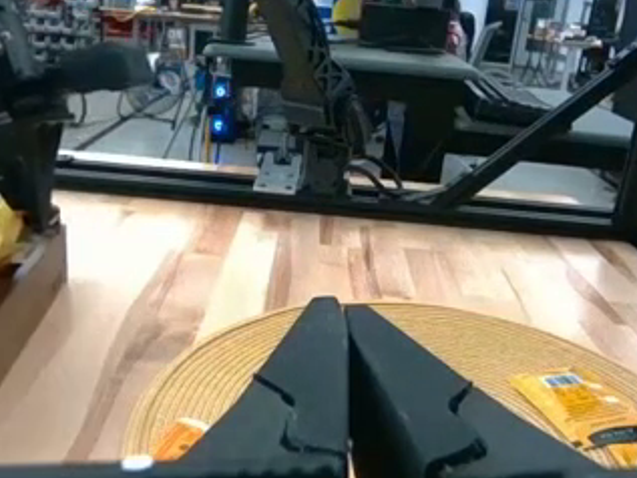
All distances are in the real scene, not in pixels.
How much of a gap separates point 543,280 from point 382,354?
0.602m

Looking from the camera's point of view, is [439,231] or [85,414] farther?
[439,231]

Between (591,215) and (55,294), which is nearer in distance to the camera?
(55,294)

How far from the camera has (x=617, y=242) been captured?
0.762 m

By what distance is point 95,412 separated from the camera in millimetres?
407

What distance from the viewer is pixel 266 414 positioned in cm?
6.8

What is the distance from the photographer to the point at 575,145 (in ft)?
2.721

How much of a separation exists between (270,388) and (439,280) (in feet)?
1.862

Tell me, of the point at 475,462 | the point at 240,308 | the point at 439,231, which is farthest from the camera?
the point at 439,231

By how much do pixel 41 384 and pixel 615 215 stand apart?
65.3cm

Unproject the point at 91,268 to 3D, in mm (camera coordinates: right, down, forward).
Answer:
(-204, 26, 577)

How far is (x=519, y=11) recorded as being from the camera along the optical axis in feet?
13.294

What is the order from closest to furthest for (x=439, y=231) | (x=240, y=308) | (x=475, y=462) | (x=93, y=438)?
(x=475, y=462), (x=93, y=438), (x=240, y=308), (x=439, y=231)

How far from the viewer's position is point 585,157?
0.827 m

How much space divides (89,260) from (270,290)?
16.9 centimetres

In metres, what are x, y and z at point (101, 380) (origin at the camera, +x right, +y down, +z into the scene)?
(-0.148, 0.096, 0.438)

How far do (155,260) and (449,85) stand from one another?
0.599 metres

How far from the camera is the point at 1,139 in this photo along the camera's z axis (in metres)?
0.406

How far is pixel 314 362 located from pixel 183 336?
0.433 m

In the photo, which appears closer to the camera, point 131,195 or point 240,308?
point 240,308

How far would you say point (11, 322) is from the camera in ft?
1.388

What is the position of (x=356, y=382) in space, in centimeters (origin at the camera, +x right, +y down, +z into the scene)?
(0.5, 1.9, 8.6)

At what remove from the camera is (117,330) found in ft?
1.619
